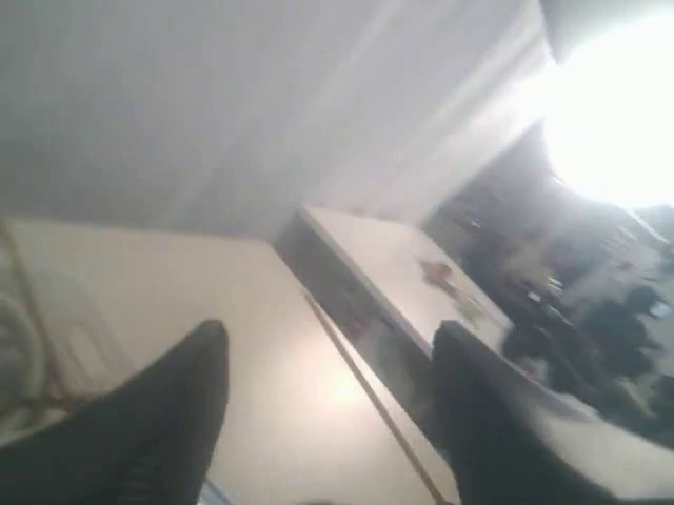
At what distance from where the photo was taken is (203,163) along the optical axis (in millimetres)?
1027

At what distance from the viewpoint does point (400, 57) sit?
3.832ft

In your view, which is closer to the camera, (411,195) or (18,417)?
(18,417)

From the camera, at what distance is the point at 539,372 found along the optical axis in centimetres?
203.5

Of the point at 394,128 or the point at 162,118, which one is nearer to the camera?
the point at 162,118

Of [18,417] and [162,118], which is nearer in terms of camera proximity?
[18,417]

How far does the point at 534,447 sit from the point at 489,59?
1.545m

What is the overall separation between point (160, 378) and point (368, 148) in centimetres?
137.1

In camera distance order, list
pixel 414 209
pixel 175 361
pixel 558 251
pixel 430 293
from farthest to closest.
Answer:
1. pixel 558 251
2. pixel 414 209
3. pixel 430 293
4. pixel 175 361

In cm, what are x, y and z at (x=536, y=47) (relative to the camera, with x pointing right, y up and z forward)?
(61.9, 56.1, 161.5)

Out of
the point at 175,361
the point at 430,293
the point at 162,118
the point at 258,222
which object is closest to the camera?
the point at 175,361

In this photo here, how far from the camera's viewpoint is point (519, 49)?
1552mm

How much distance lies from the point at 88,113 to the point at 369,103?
0.661m

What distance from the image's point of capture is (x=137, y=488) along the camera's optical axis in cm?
6.7

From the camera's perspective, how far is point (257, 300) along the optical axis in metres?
0.917

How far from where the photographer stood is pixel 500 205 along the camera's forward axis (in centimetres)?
309.8

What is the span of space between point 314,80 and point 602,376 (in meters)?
1.605

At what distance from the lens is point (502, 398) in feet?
0.271

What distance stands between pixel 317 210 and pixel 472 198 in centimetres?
162.5

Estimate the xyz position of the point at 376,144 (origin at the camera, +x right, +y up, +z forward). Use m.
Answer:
(0.113, 0.236, 1.440)

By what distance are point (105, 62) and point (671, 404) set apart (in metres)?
2.291

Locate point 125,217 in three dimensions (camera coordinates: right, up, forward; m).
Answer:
(-0.406, 0.024, 1.009)

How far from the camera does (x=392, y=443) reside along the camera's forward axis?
33.16 inches
